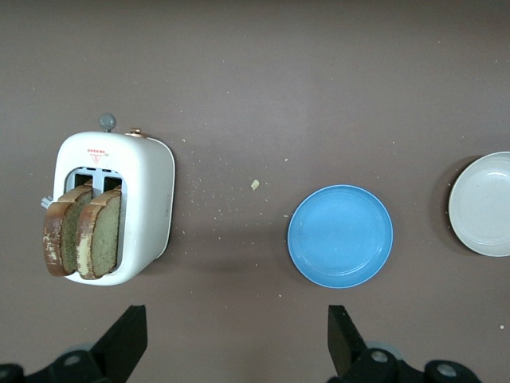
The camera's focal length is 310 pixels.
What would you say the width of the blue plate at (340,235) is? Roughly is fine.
0.20 m
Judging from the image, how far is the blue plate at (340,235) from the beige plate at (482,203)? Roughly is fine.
0.28 m
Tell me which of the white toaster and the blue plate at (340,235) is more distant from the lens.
the blue plate
